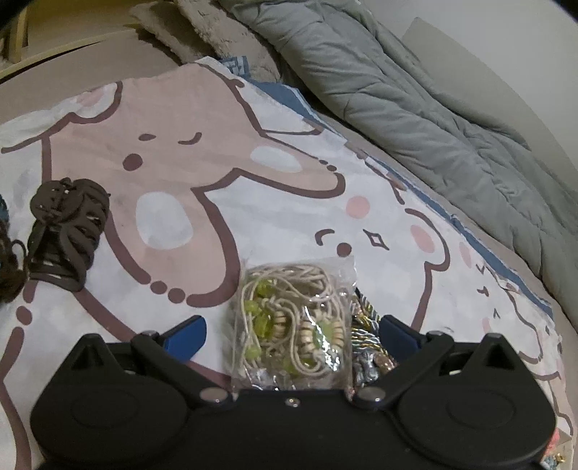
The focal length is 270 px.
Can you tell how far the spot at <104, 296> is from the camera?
About 0.150 m from the camera.
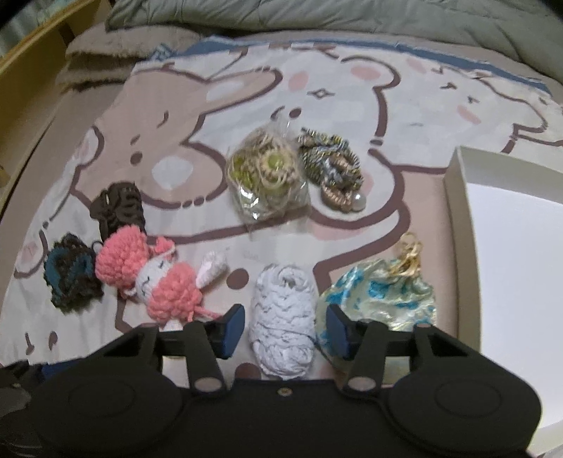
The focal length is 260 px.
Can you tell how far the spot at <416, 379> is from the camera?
About 0.053 m from the camera.
